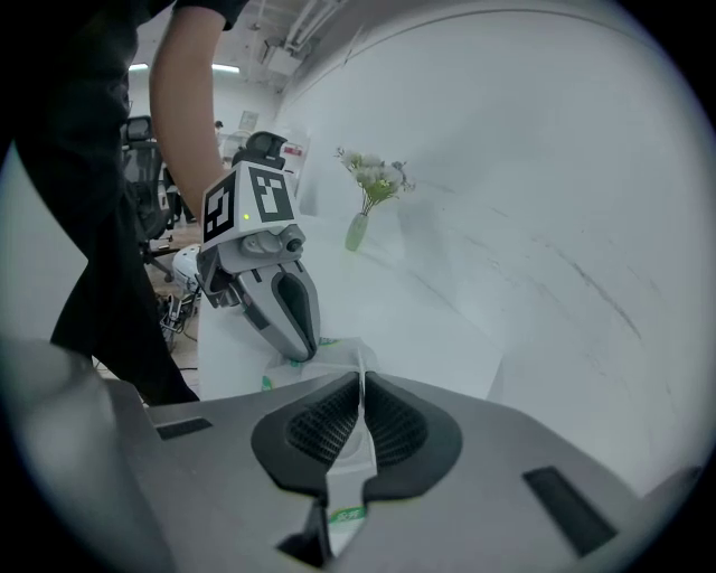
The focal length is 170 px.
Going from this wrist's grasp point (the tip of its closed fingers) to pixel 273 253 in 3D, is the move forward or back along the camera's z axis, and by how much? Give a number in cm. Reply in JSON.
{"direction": "forward", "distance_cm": 6.1}

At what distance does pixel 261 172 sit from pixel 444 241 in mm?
585

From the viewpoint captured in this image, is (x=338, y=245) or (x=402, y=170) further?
(x=338, y=245)

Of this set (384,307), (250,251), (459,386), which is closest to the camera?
(250,251)

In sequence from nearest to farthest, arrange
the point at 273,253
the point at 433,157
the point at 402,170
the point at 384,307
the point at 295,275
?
the point at 273,253 → the point at 295,275 → the point at 384,307 → the point at 402,170 → the point at 433,157

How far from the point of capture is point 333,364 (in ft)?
0.566

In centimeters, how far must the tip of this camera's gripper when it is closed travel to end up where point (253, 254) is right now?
13.7

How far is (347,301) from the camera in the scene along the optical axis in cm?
37.2

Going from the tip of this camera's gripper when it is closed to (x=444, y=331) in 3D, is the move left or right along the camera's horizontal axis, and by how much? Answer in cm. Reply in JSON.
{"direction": "right", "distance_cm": 23.1}

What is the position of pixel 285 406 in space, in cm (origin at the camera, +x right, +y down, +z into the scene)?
(-3.4, 5.6, 6.6)

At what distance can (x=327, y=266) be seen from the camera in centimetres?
46.7

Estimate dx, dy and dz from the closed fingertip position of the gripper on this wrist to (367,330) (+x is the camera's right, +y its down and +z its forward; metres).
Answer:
(0.023, 0.031, 0.212)

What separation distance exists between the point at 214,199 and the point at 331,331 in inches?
9.71

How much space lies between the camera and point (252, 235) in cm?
14.8

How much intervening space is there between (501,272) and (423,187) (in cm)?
43.6

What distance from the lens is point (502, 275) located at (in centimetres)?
41.4

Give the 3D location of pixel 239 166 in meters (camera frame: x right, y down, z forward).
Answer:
(-0.110, -0.112, 0.117)

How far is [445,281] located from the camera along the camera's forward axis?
561 millimetres

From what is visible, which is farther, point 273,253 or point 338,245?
point 338,245

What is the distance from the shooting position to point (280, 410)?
63 millimetres

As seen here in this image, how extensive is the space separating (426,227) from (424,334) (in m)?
0.428

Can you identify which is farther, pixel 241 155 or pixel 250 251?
pixel 241 155

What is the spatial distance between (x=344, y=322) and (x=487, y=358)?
1.308 ft

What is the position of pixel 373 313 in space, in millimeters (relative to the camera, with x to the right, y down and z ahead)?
(30, 60, 367)

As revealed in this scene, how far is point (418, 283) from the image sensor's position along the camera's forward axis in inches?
23.86

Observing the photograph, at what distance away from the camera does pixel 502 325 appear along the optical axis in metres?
0.414

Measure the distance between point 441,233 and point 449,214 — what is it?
0.074 meters
